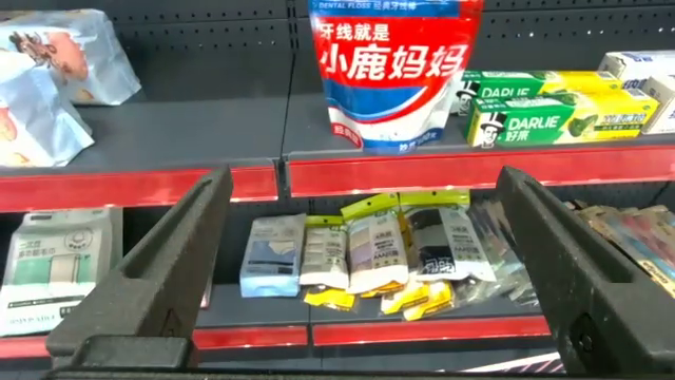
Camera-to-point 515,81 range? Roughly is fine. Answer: Roughly 0.39 m.
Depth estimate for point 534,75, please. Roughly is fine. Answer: Its depth is about 0.40 m.
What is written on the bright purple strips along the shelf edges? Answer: The strips are red, not purple.
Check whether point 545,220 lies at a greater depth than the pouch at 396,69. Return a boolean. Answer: False
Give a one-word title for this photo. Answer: Shelves
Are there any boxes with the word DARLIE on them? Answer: Yes, there are DARLIE boxes on the upper shelf at the right.
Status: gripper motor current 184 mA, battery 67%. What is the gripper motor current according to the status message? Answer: The gripper motor current is 184 mA.
